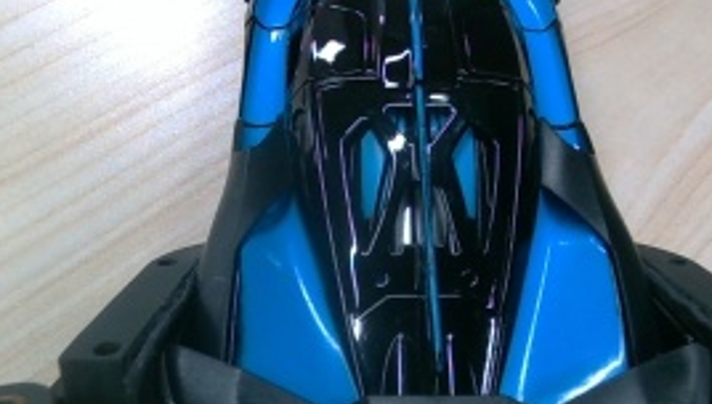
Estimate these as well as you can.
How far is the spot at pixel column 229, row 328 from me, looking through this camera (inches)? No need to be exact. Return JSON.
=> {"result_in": 3}
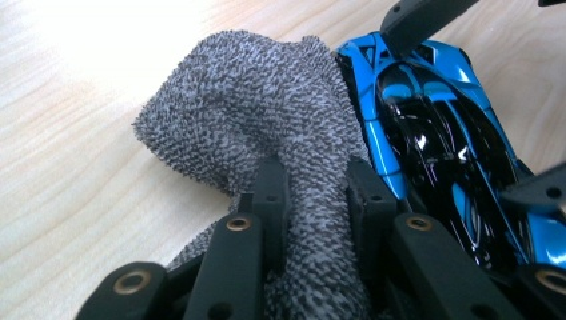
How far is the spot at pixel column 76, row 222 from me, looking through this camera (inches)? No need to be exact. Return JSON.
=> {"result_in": 5}
